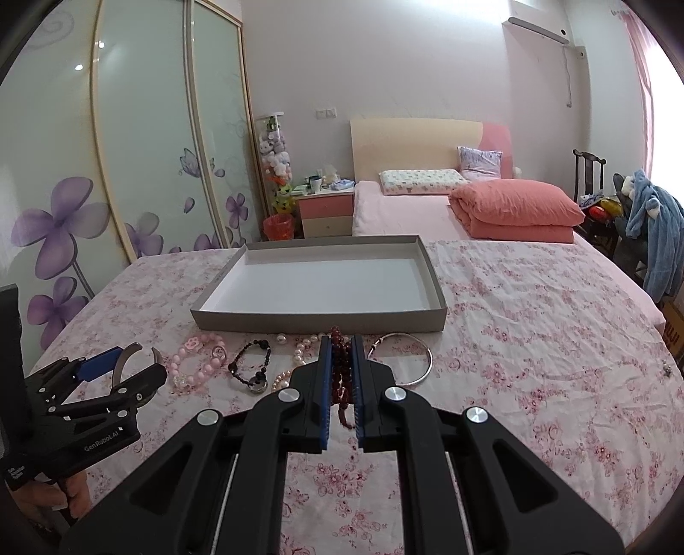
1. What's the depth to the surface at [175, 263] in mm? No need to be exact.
Roughly 539mm.
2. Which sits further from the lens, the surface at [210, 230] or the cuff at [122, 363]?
The surface at [210, 230] is more distant.
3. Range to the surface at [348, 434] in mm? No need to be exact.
Roughly 198mm.
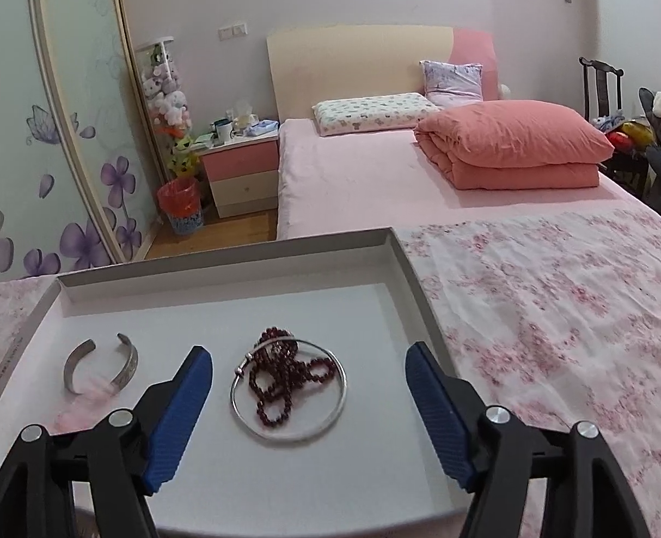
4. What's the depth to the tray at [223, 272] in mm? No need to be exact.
Roughly 268mm.
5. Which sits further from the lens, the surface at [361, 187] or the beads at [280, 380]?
The surface at [361, 187] is more distant.
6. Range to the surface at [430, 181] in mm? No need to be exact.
Roughly 1118mm.
